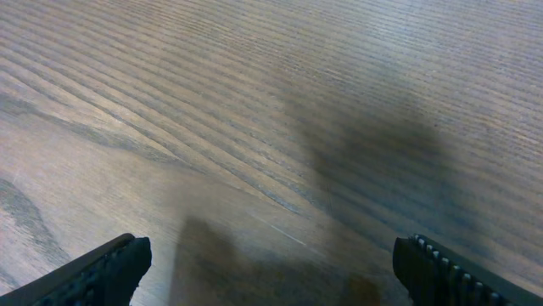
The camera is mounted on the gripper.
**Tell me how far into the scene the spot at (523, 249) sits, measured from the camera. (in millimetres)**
113

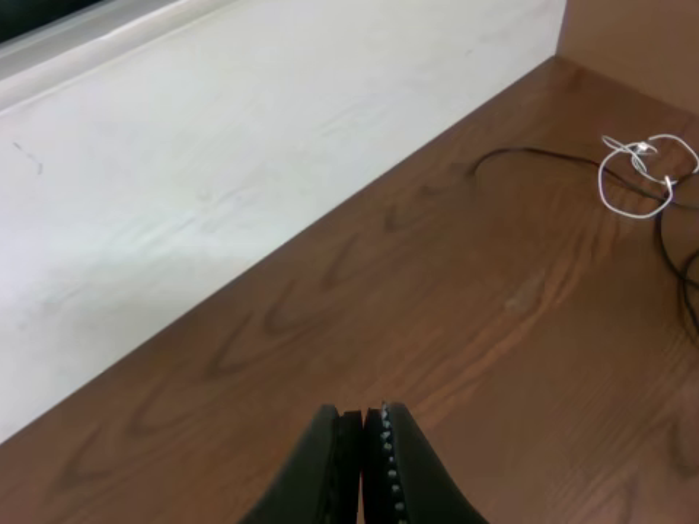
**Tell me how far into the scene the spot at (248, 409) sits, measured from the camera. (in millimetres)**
588

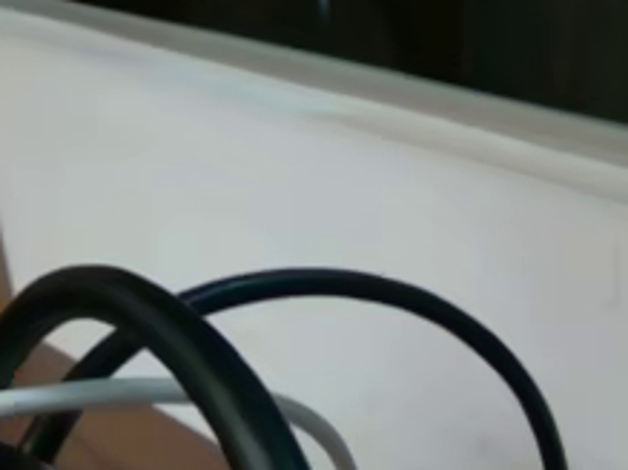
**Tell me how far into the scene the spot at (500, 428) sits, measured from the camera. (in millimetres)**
626

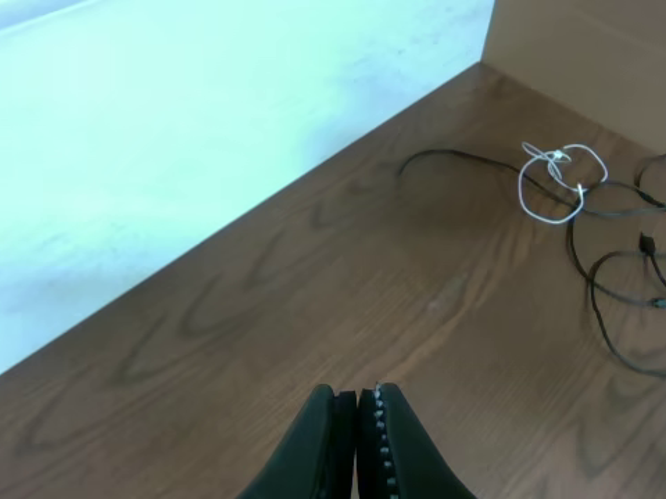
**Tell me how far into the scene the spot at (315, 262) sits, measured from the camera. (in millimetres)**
657

